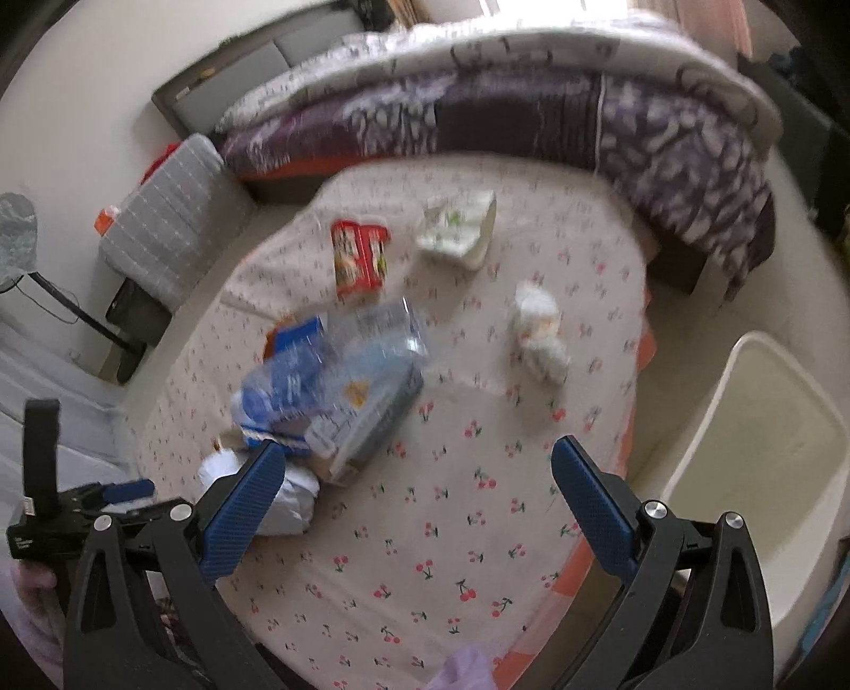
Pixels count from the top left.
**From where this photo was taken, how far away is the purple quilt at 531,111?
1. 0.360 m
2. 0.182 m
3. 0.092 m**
1. 0.360 m

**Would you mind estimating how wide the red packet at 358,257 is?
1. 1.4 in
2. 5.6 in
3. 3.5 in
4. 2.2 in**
4. 2.2 in

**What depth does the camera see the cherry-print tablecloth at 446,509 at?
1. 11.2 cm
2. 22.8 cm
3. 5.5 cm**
2. 22.8 cm

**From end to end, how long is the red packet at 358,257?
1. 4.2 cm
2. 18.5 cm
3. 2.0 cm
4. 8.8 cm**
4. 8.8 cm

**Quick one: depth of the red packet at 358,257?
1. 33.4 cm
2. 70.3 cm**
1. 33.4 cm

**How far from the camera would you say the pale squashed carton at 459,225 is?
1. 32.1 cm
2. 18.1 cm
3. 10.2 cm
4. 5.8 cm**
1. 32.1 cm

